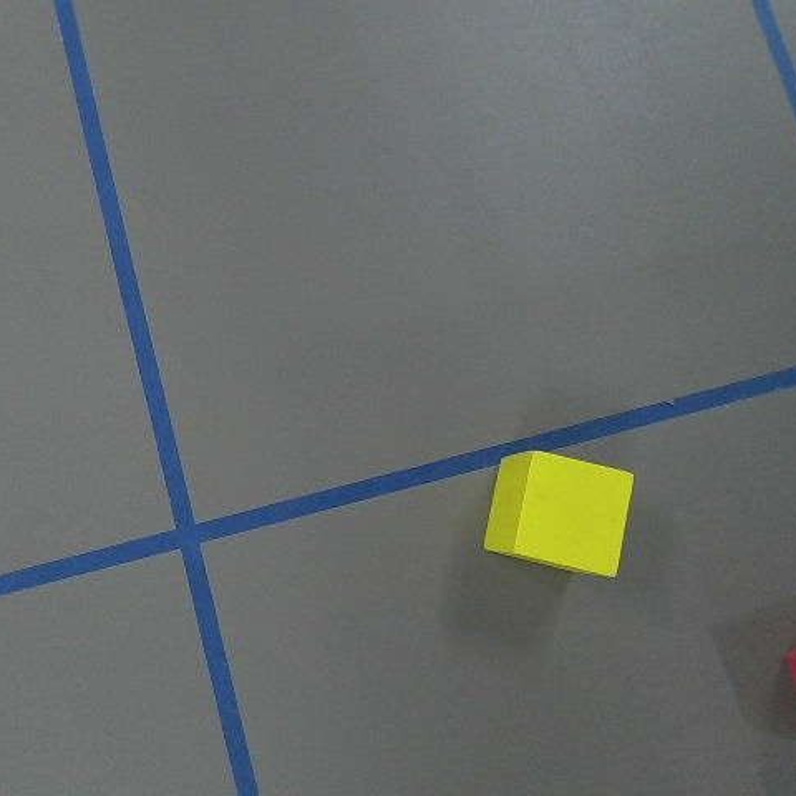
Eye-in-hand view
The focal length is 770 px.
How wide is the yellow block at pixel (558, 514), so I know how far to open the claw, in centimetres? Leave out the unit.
6.3
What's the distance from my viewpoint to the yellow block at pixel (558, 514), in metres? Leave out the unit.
0.356
